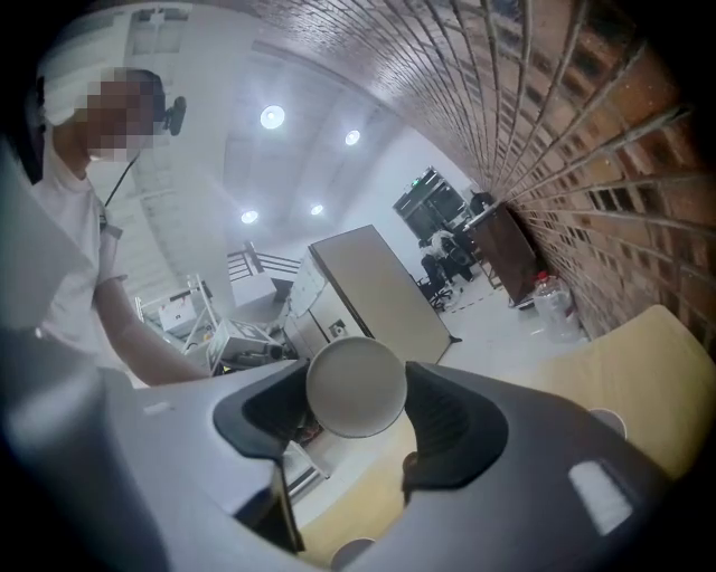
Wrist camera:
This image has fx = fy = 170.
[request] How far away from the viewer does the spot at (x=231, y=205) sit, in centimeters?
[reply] 400.3 cm
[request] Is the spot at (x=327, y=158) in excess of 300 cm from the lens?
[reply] yes
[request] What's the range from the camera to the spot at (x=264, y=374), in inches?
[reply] 2.6 in
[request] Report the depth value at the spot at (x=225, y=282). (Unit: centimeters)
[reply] 221.9 cm
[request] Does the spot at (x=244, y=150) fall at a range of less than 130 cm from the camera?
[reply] no
